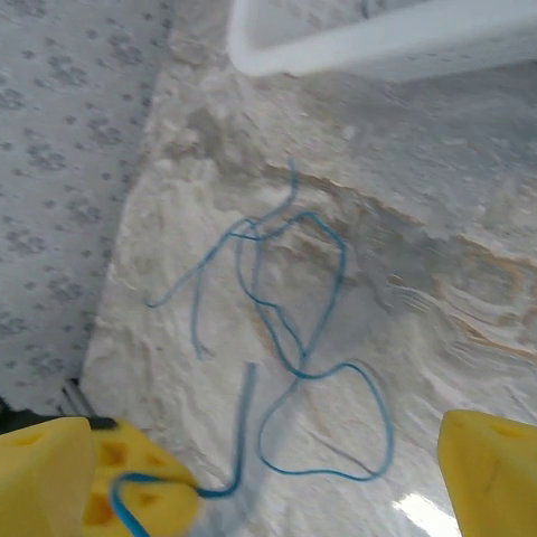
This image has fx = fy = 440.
(1) Can you tell me the distance from the gripper's fingers to the white basket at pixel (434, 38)? Round it.
Solution: 5 inches from the fingertips.
